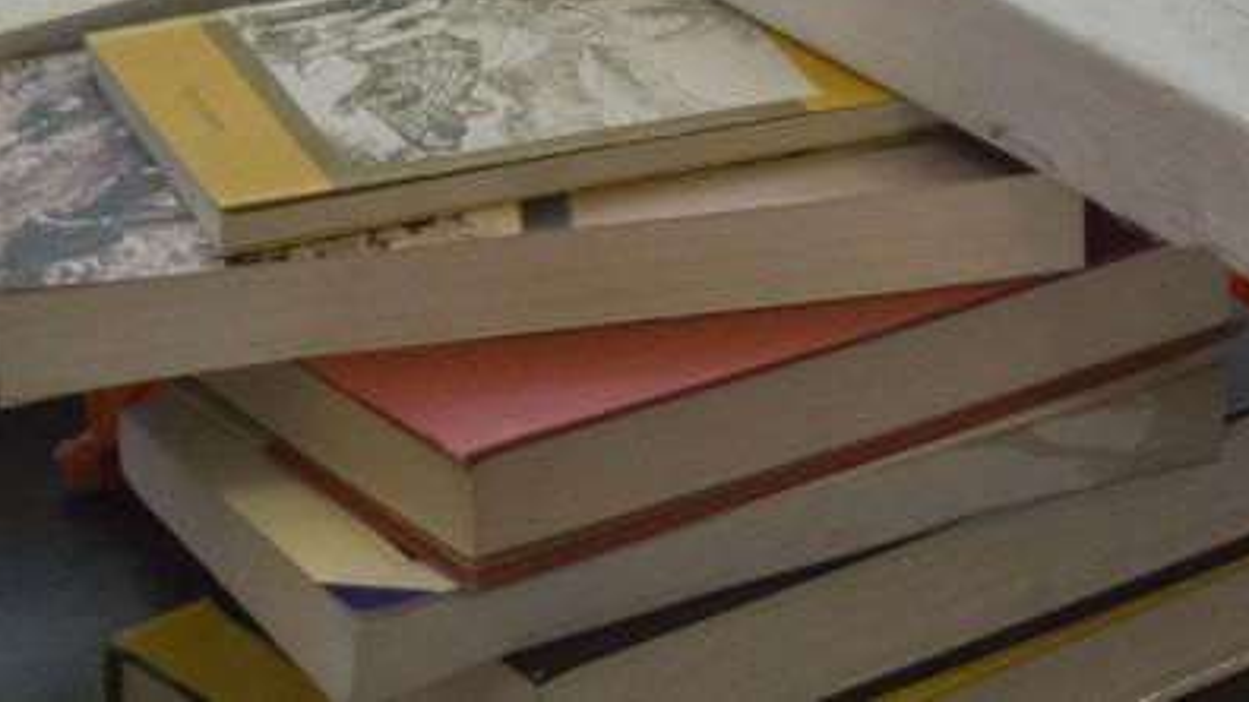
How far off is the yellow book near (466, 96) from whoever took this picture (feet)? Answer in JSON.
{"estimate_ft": 4.5}
